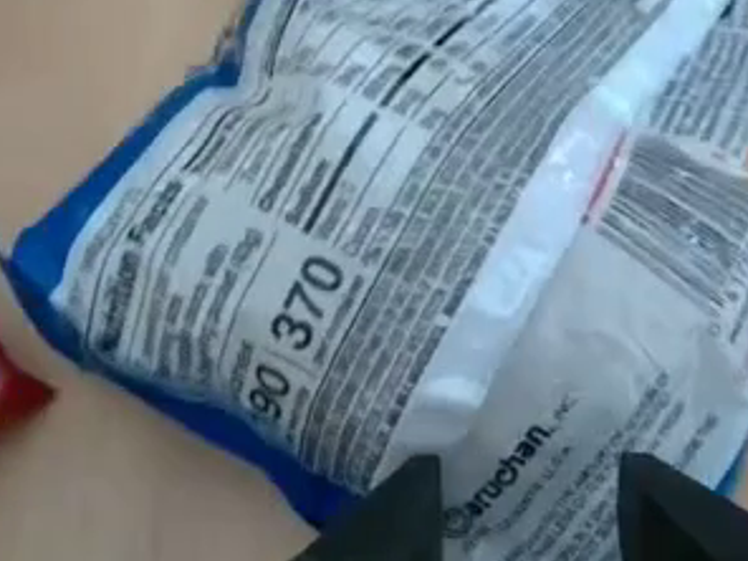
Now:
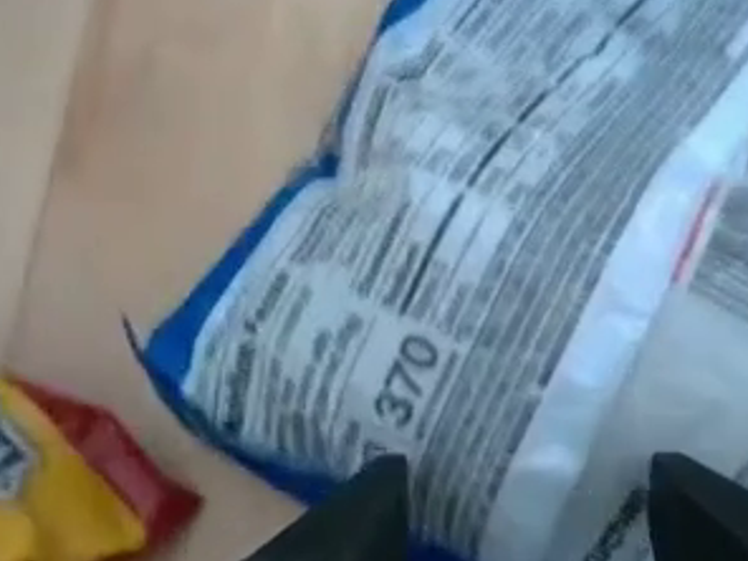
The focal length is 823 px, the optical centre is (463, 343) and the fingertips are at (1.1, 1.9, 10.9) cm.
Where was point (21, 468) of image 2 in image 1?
out of view
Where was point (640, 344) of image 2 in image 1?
[547, 281]
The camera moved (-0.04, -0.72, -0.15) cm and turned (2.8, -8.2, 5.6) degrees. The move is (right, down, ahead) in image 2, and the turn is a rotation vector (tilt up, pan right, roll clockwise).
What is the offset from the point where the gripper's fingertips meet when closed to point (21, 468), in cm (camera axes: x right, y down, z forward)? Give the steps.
Match in image 1: out of view, so can't triangulate
Depth ≈ 12.3 cm
Right of the camera = (x − centre x) × depth ÷ focal length = (21 − 463) × 12.3 ÷ 823 = -6.6 cm
Down from the camera = (y − centre y) × depth ÷ focal length = (468 − 343) × 12.3 ÷ 823 = 1.9 cm
Offset = (right, down, depth) − fingertips = (-6.6, 1.9, 12.3) − (1.1, 1.9, 10.9) = (-7.7, 0.0, 1.4) cm
Would the fingertips close on that exact spot? no
